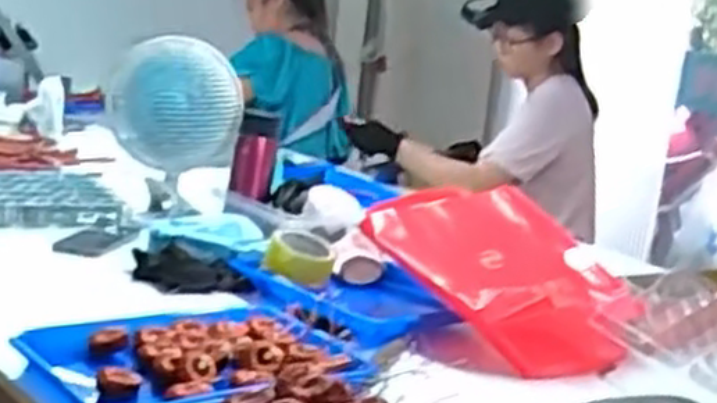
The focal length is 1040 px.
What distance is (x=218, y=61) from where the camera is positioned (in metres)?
1.690

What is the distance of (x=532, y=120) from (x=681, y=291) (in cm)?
93.8

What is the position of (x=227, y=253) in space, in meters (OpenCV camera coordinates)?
(-0.184, 0.073, 1.463)

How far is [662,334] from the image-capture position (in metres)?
1.256

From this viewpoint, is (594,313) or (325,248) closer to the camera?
(594,313)

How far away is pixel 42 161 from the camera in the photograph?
2.188 m

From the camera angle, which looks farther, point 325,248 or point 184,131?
point 184,131

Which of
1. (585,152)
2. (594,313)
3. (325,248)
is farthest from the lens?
(585,152)

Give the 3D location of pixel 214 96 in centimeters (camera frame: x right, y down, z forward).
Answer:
(-23.7, -17.3, 173.8)

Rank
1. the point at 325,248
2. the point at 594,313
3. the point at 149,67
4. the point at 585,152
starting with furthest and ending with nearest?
1. the point at 585,152
2. the point at 149,67
3. the point at 325,248
4. the point at 594,313

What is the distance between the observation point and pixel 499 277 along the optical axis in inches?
54.53

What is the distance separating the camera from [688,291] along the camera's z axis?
1355 mm

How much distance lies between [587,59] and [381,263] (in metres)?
1.536

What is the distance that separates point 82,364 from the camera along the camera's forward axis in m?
1.138

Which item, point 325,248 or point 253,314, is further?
point 325,248

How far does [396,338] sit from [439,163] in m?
1.072

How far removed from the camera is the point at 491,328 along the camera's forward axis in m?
1.225

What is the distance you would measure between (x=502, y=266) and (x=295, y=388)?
51.4 cm

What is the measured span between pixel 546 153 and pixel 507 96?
24.3 centimetres

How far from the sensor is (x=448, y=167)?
7.414 feet

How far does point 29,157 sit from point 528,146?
104.8 centimetres

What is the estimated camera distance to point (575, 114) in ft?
7.202

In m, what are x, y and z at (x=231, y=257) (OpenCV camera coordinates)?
(-0.177, 0.078, 1.452)
